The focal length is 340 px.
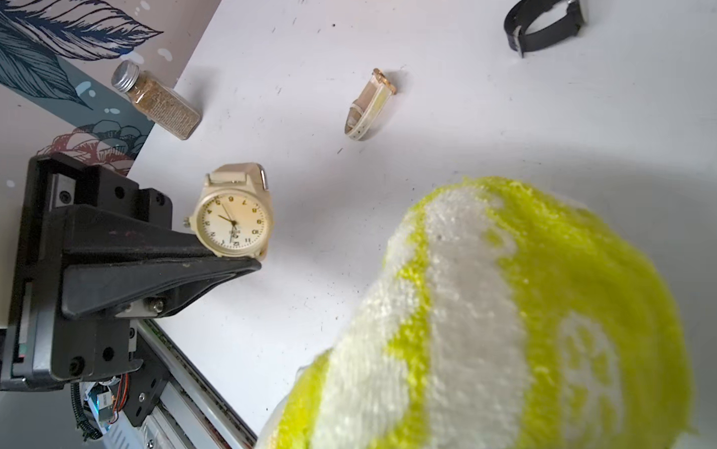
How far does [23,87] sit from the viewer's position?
20.71 inches

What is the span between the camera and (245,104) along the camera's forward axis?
51.2 cm

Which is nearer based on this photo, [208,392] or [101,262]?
[101,262]

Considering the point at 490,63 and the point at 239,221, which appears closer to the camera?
the point at 239,221

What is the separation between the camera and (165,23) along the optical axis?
0.66 m

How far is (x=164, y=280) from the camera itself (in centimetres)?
14.6

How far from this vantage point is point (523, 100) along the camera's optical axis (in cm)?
31.9

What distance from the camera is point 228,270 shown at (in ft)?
0.51

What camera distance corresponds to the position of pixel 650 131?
0.873 ft

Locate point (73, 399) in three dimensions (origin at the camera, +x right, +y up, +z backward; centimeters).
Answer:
(-39.8, -22.7, -43.9)

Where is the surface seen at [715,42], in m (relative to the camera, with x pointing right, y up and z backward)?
(0.259, 0.122, -0.269)

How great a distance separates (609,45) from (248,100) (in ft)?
1.41

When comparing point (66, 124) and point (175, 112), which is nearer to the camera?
point (175, 112)

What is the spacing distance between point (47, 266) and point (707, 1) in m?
0.46

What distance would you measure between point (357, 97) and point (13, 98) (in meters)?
0.55

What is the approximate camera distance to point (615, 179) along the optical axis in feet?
0.87

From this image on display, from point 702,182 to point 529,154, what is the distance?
108mm
